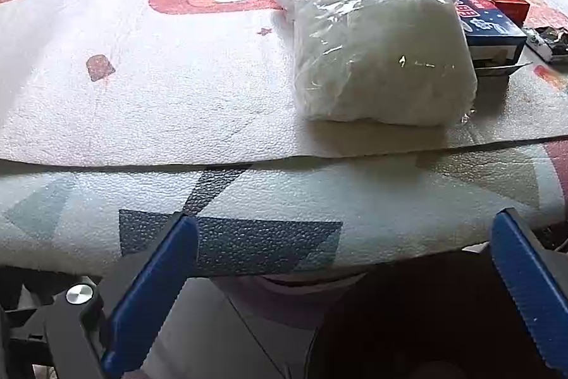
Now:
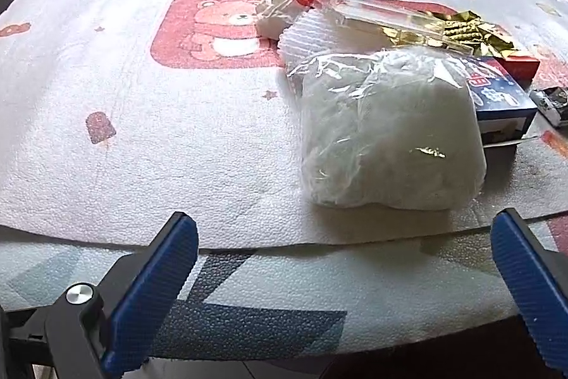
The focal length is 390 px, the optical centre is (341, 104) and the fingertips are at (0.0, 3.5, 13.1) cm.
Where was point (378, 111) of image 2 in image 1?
[367, 23]
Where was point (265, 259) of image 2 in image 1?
[260, 173]
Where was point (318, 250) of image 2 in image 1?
[313, 163]
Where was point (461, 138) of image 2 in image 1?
[450, 52]
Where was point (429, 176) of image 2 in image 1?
[420, 86]
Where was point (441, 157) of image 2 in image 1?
[431, 68]
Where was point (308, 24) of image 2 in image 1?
out of view
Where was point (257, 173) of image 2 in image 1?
[252, 97]
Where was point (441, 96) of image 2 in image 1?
[427, 10]
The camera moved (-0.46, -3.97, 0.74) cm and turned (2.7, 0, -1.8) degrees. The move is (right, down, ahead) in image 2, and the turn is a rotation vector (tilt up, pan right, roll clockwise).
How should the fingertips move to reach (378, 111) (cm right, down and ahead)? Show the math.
Same point in image 1: (367, 23)
Lens distortion: small
Without the rotation = (367, 23) rotated by (-2.7, 0, 1.8) degrees = (369, 43)
Disparity in y = 43 - 111 = -68 px
Pixels from centre = 43 - 104 = -61 px
Depth = (focal length * move down - pixels from centre * move ahead) / disparity = (390 * (-3.97) - (-61) * 0.74) / (-68) = (-1548.3 - (-45.14)) / (-68) = -1503.16 / (-68) = 22.1 cm
Right of the camera = (x - centre x) * depth / focal length = (378 - 341) * 22.1 / 390 = 2.1 cm
Down from the camera = (y - centre y) * depth / focal length = (111 - 104) * 22.1 / 390 = 0.4 cm
Offset = (right, down, depth) - fingertips = (2.1, 0.4, 22.1) - (0.0, 3.5, 13.1) = (2.1, -3.1, 9.0) cm
Would the fingertips close on that exact spot? no
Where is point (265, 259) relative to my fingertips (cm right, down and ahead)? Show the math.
Same point in image 1: (260, 173)
Lens distortion: too large to triangulate
Estimated depth: about 20.4 cm
Right of the camera: about -4.2 cm
Down from the camera: about 8.7 cm
Offset = (right, down, depth) - fingertips = (-4.2, 8.7, 20.4) - (0.0, 3.5, 13.1) = (-4.2, 5.2, 7.3) cm
Would the fingertips close on that exact spot? no
